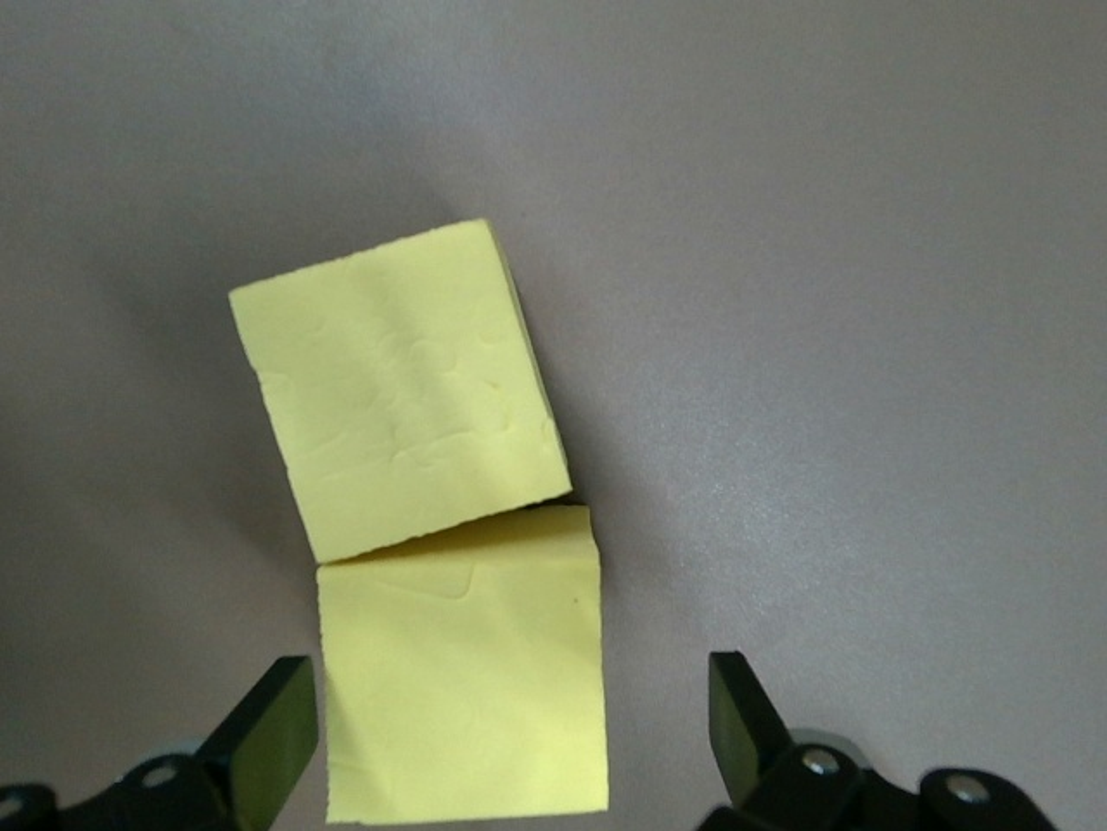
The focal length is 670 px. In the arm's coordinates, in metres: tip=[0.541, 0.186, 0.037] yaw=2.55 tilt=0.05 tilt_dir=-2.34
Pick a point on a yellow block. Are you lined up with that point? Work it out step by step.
Yellow block: at (462, 631)
Spot straight below the gripper: (513, 662)
Gap right in the picture ≈ -0.010 m
Gap up in the picture ≈ 0.016 m
Picture right, in the arm's axes = (cos(yaw), sin(yaw)) = (cos(2.55), sin(2.55)) = (-0.830, 0.558)
Picture up, in the arm's axes = (-sin(yaw), cos(yaw)) = (-0.558, -0.830)
Move = gap right × picture right + gap up × picture up = -0.010 × (-0.830, 0.558) + 0.016 × (-0.558, -0.830) = (-0.001, -0.019) m
New position = tip + move = (0.541, 0.186) + (-0.001, -0.019) = (0.540, 0.167) m
Length of the move = √((-0.001)² + (-0.019)²) = 0.019 m
Lined up (within 0.02 m)? 0.019 < 0.02, so yes
